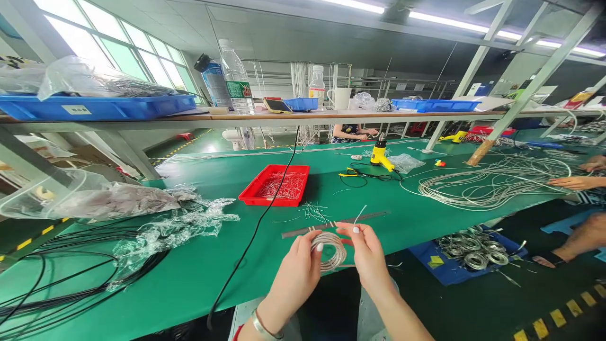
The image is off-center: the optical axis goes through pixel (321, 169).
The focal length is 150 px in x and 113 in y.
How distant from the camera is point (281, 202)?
627 mm

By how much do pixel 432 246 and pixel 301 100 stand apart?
1.37 m

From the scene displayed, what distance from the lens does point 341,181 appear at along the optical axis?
837mm

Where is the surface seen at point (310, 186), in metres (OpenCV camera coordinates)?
(-0.056, 0.118, 0.800)

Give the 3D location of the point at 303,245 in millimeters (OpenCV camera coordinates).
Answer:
(-30, 167, 253)

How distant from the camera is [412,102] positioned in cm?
72.8

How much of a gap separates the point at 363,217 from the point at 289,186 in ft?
1.30

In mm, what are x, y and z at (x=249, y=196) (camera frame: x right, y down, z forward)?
(-309, 152, 654)

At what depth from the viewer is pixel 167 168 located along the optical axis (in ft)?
3.05

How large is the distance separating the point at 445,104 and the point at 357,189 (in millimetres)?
674

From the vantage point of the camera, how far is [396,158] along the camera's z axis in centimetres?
114.1

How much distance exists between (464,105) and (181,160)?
1.75 m

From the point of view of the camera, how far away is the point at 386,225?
549 millimetres

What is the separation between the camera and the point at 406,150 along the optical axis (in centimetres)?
138.0

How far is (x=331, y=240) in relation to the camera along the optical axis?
0.894 ft

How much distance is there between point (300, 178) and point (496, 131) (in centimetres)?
122.5

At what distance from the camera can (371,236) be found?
27.1 centimetres

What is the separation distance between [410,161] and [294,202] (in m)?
0.92
